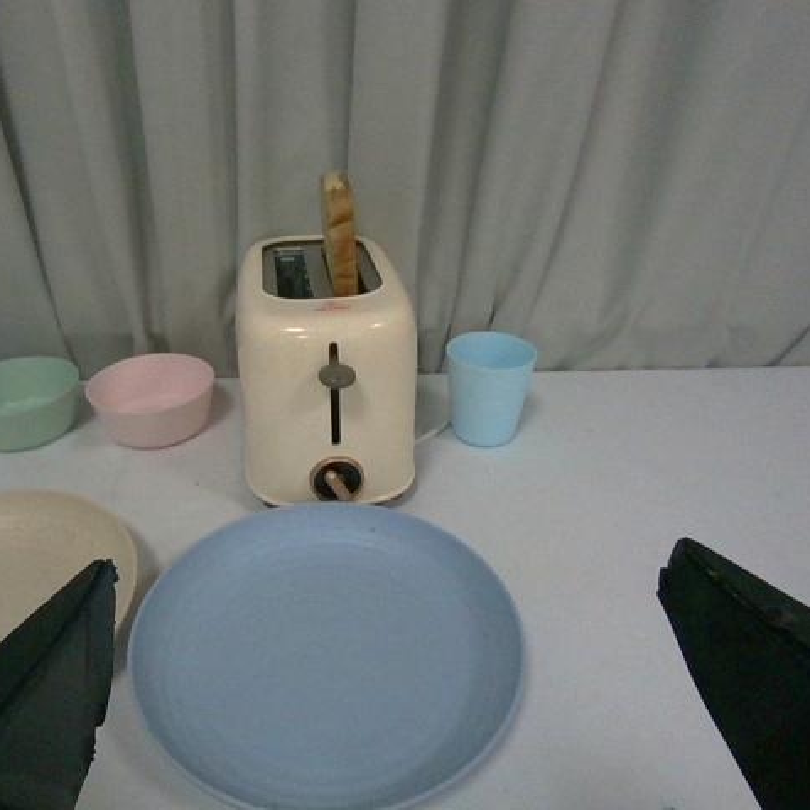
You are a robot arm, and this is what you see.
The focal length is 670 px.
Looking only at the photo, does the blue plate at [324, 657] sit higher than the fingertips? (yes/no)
No
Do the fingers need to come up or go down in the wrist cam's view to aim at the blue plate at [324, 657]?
Down
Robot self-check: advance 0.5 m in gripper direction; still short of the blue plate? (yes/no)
No
